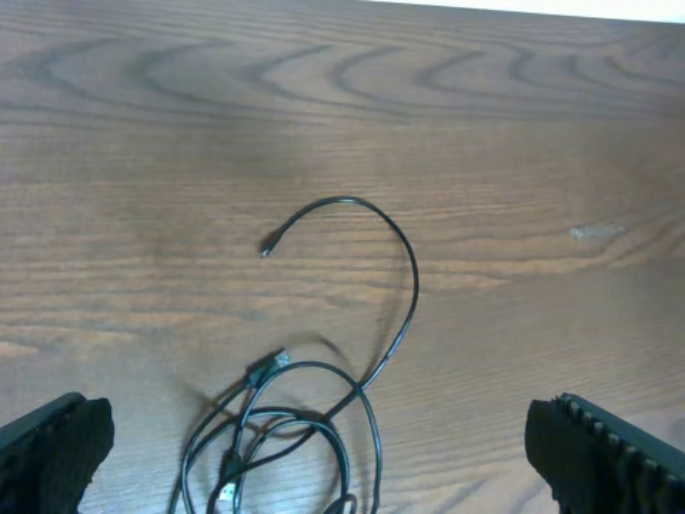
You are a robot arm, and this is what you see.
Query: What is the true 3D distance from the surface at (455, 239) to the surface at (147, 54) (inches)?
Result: Looks like 14.2 inches.
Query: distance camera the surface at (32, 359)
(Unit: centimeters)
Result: About 34.8 centimeters from the camera.
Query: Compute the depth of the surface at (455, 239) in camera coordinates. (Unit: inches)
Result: Roughly 19.7 inches.
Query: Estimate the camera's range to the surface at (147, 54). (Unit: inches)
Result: Around 17.3 inches.
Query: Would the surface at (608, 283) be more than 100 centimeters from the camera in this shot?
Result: no
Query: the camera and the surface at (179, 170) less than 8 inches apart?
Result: no
